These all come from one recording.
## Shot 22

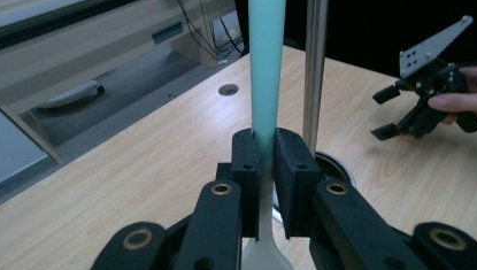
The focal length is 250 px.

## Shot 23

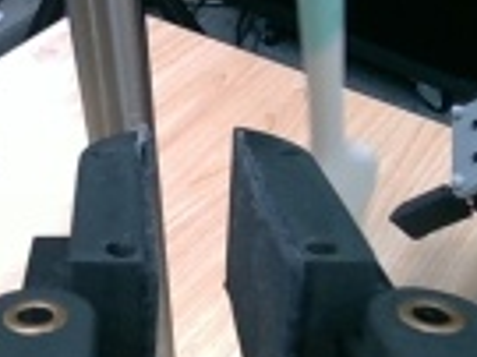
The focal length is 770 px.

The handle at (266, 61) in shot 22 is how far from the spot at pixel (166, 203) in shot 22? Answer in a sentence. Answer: distance from the spot at pixel (166, 203) in shot 22 to the handle at (266, 61) in shot 22 is roughly 36.8 centimeters
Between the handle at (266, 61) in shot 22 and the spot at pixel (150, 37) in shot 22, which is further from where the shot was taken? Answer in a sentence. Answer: Of the spot at pixel (150, 37) in shot 22 and the handle at (266, 61) in shot 22, the one sitting further away is the spot at pixel (150, 37) in shot 22.
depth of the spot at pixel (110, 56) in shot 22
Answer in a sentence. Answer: The distance between the lens and the spot at pixel (110, 56) in shot 22 is 139.6 centimeters.
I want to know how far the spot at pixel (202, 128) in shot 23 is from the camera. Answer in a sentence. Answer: The depth of the spot at pixel (202, 128) in shot 23 is 59.0 centimeters.
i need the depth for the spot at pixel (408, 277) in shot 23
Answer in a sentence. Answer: Relative to the camera, the spot at pixel (408, 277) in shot 23 sits at a depth of 48.6 centimeters.
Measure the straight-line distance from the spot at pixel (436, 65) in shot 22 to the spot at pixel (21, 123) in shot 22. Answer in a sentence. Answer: Measured in 3D, the distance from the spot at pixel (436, 65) in shot 22 to the spot at pixel (21, 123) in shot 22 is 161.7 centimeters.
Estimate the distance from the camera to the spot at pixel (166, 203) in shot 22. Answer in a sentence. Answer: The spot at pixel (166, 203) in shot 22 lies at roughly 40.0 centimeters from the camera.
